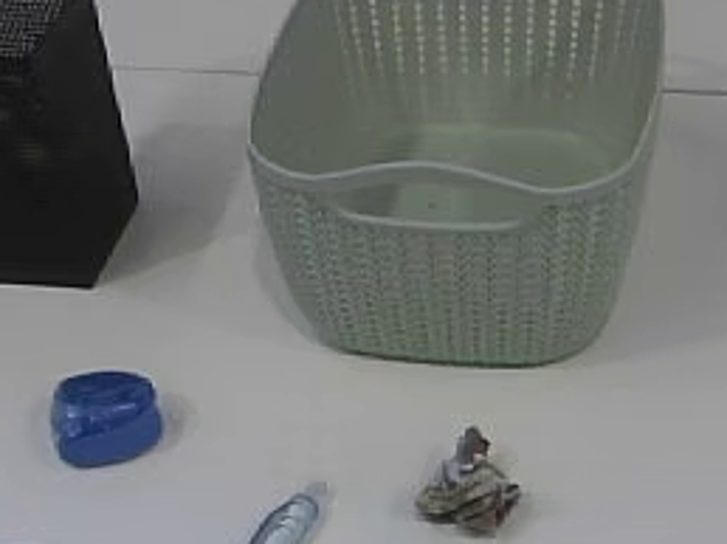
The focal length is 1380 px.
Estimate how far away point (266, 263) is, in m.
0.615
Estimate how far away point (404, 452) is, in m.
0.525
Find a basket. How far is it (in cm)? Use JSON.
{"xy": [455, 119], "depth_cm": 68.3}
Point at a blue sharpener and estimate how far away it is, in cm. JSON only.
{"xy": [102, 412], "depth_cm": 51.4}
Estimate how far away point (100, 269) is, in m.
0.613
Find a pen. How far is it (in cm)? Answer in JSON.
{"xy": [291, 525], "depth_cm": 48.7}
